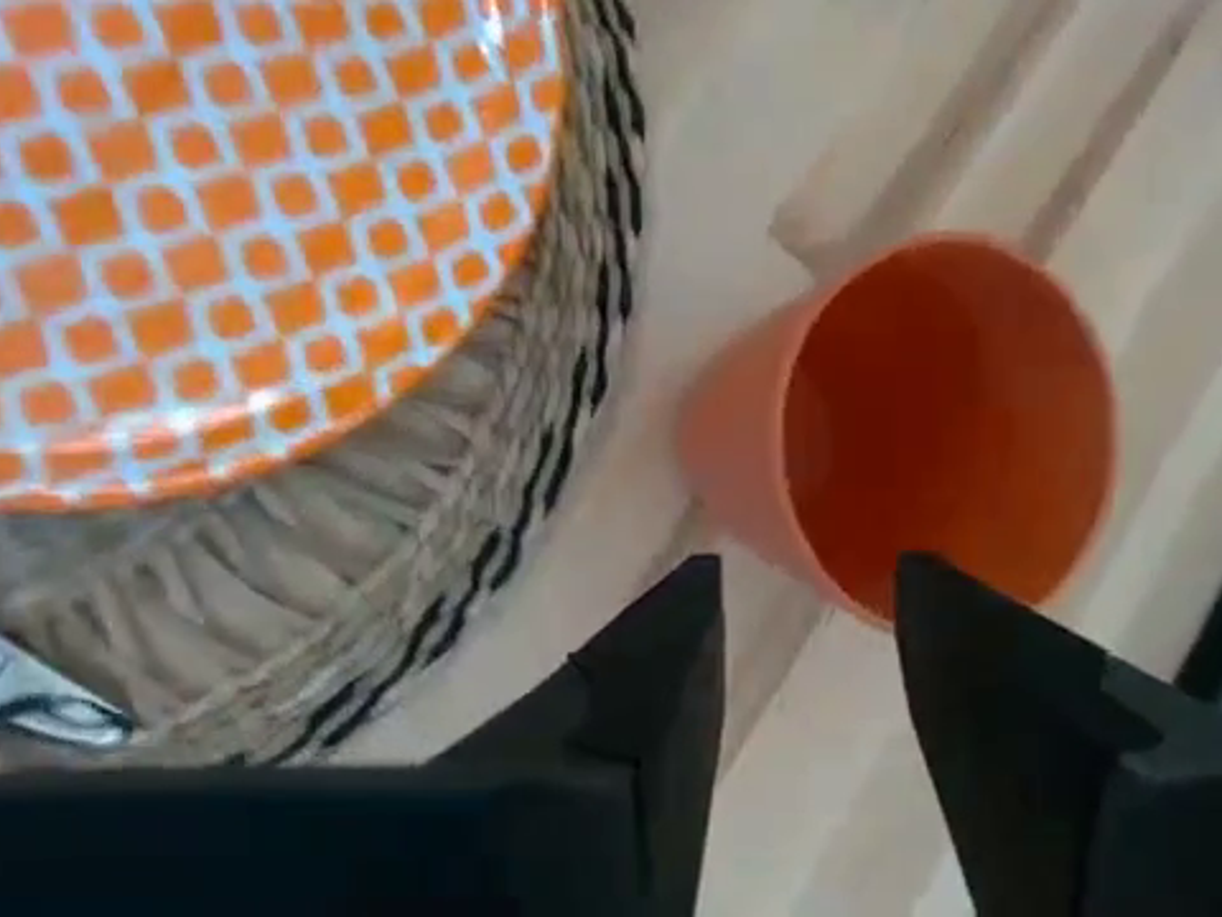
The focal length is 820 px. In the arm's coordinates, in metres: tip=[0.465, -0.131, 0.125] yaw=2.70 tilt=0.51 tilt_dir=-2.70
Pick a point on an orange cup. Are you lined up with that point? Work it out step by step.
Orange cup: at (940, 419)
Going straight down, the gripper lands at: (605, 536)
Error right in the image ~ 0.084 m
Error up in the image ~ 0.034 m
Image right, in the arm's axes = (cos(yaw), sin(yaw)) = (cos(2.70), sin(2.70)) = (-0.904, 0.427)
Image up, in the arm's axes = (-sin(yaw), cos(yaw)) = (-0.427, -0.904)
Move = error right * image right + error up * image up = 0.084 * (-0.904, 0.427) + 0.034 * (-0.427, -0.904) = (-0.090, 0.005) m
Goal = tip + move = (0.465, -0.131) + (-0.090, 0.005) = (0.375, -0.126) m
Distance to move = sqrt((-0.090)**2 + 0.005**2) = 0.090 m
Lined up (within 0.02 m)? 0.090 >= 0.02, so no
